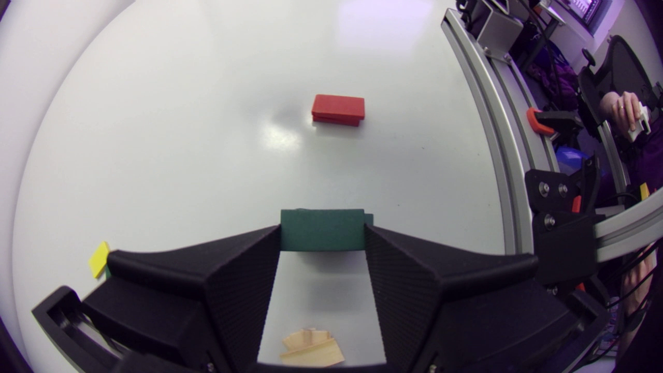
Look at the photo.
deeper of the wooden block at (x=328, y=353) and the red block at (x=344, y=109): red block
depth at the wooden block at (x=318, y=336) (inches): 5.1
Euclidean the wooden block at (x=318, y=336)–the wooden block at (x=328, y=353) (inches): 0.5
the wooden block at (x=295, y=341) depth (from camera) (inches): 5.1
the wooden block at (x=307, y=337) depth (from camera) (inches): 5.1
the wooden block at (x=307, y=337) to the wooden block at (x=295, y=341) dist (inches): 0.4
